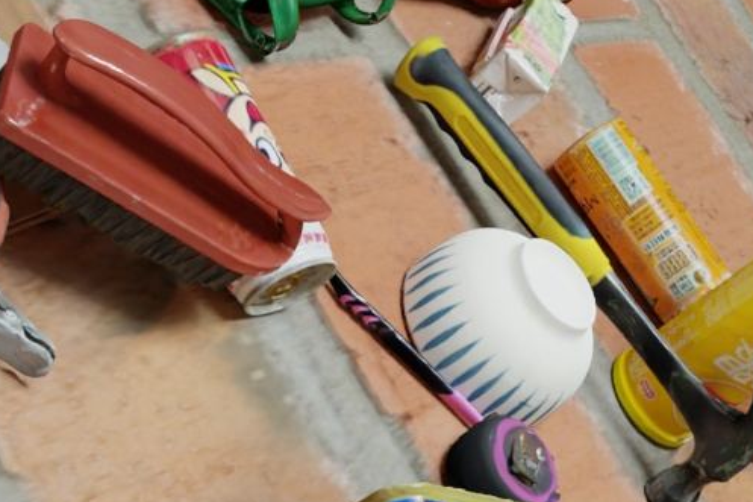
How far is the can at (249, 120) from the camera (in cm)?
67.3
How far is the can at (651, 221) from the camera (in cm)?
95.4
